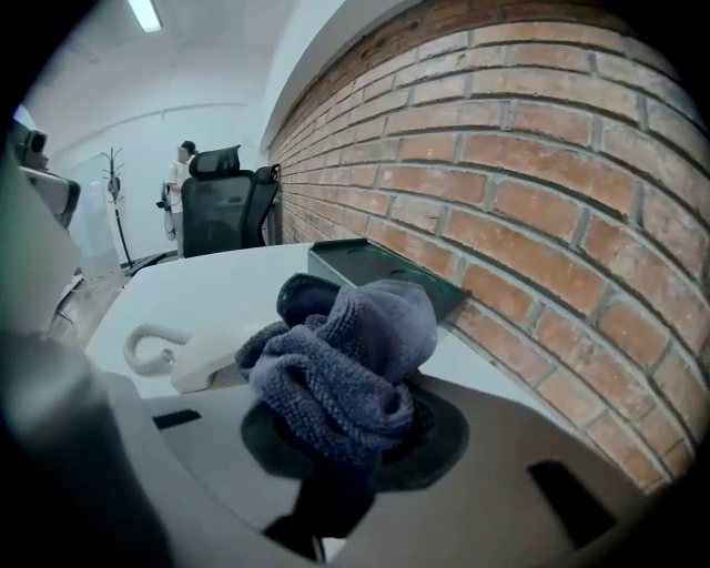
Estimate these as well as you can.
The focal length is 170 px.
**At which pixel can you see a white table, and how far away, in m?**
210,287, 0.271 m

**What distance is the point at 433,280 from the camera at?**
0.255 m

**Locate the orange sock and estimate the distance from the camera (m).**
I don't see the orange sock anywhere in the frame.

